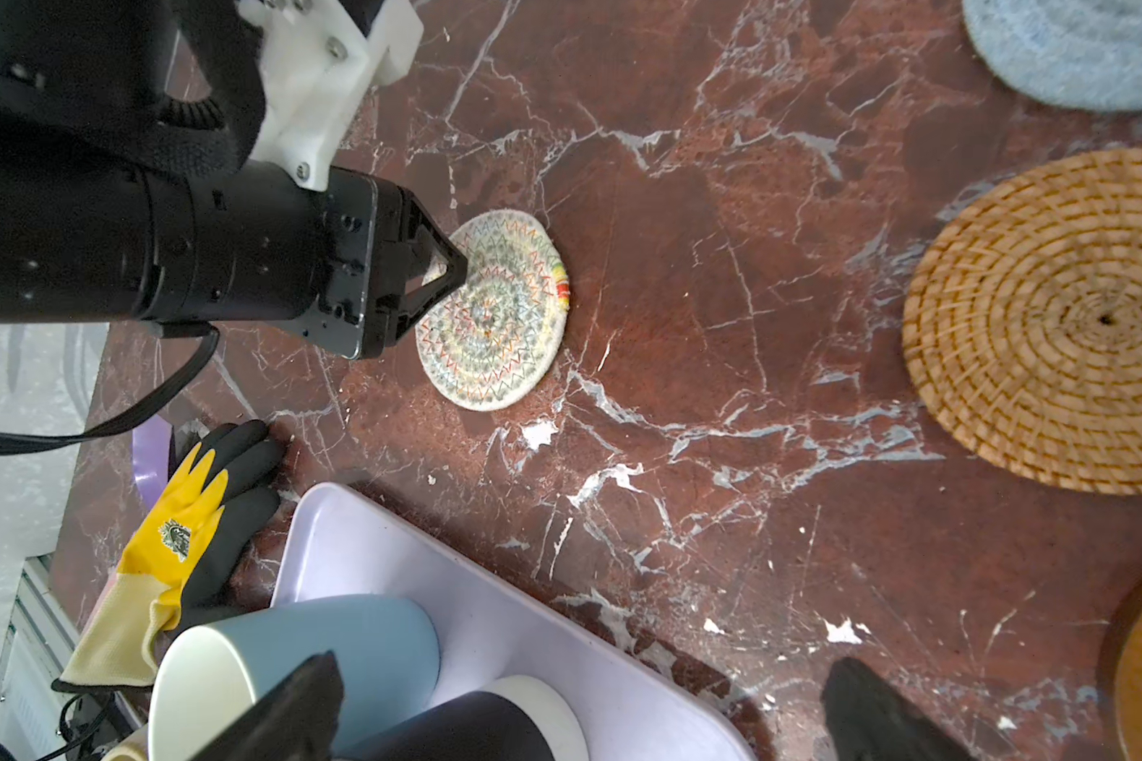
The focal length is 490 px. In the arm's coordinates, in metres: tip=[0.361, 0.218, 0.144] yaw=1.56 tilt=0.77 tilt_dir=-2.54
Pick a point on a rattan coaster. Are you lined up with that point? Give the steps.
Rattan coaster: pixel (1100, 322)
Spot straight below the gripper: (719, 563)
Gap right in the picture ≈ 0.127 m
Gap up in the picture ≈ 0.081 m
Picture right, in the arm's axes = (cos(yaw), sin(yaw)) = (cos(1.56), sin(1.56)) = (0.011, 1.000)
Picture up, in the arm's axes = (-sin(yaw), cos(yaw)) = (-1.000, 0.011)
Move = gap right * picture right + gap up * picture up = 0.127 * (0.011, 1.000) + 0.081 * (-1.000, 0.011) = (-0.080, 0.128) m
Target = tip + move = (0.361, 0.218) + (-0.080, 0.128) = (0.281, 0.346) m
Length of the move = sqrt((-0.080)^2 + 0.128^2) = 0.151 m
Lined up (within 0.02 m)? 0.151 >= 0.02, so no
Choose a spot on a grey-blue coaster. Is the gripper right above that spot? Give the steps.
Grey-blue coaster: pixel (1118, 29)
Spot straight below the gripper: (719, 563)
Gap right in the picture ≈ 0.140 m
Gap up in the picture ≈ 0.174 m
Picture right, in the arm's axes = (cos(yaw), sin(yaw)) = (cos(1.56), sin(1.56)) = (0.011, 1.000)
Picture up, in the arm's axes = (-sin(yaw), cos(yaw)) = (-1.000, 0.011)
Move = gap right * picture right + gap up * picture up = 0.140 * (0.011, 1.000) + 0.174 * (-1.000, 0.011) = (-0.172, 0.142) m
Target = tip + move = (0.361, 0.218) + (-0.172, 0.142) = (0.189, 0.360) m
Length of the move = sqrt((-0.172)^2 + 0.142^2) = 0.223 m
Lined up (within 0.02 m)? 0.223 >= 0.02, so no
